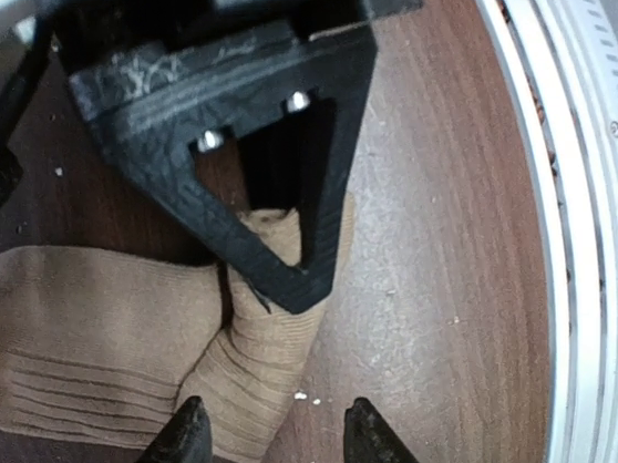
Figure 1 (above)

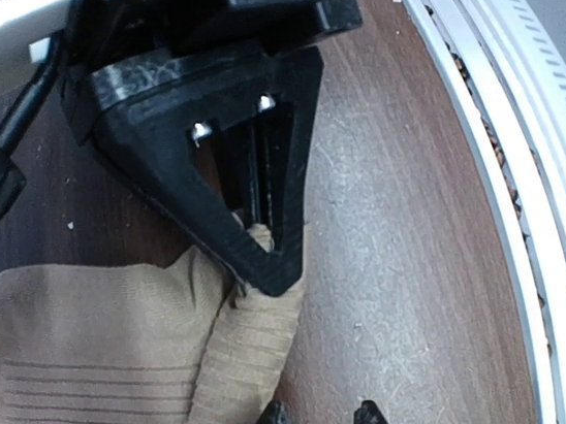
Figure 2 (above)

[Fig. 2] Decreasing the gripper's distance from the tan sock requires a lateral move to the left.
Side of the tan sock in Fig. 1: left.
